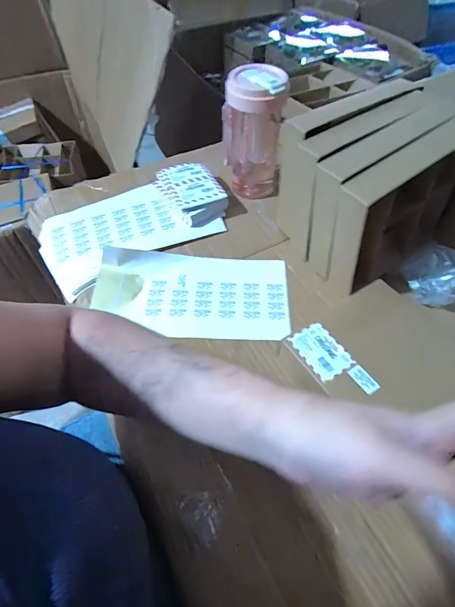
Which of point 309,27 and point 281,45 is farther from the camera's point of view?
point 309,27

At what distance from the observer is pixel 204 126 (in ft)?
4.257

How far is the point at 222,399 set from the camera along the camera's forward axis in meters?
0.235

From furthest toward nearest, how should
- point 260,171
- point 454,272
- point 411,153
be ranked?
point 260,171 > point 454,272 > point 411,153

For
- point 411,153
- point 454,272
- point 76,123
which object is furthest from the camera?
point 76,123

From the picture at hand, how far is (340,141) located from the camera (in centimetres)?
40.3

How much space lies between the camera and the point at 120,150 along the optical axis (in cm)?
128.2

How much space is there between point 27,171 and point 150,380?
102.6 centimetres

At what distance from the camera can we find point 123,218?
55.8cm

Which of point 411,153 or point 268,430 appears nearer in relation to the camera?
point 268,430

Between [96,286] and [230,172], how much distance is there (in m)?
0.308

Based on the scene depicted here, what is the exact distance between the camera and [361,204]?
13.88 inches

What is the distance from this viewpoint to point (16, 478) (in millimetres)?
184

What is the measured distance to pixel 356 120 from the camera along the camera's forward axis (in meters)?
0.426

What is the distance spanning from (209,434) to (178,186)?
431 mm

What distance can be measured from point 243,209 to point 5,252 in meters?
0.459

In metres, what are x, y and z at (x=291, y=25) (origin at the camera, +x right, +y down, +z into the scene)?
(0.267, -1.156, 1.444)

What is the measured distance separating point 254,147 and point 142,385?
0.422 metres

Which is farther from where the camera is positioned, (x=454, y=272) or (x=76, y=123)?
(x=76, y=123)

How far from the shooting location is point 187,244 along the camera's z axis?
534 mm

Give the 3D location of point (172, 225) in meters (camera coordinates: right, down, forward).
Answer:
(-0.087, -0.123, 0.548)

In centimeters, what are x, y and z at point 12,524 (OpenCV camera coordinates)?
(-10.4, 10.7, 16.8)

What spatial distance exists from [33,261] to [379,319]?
2.057ft
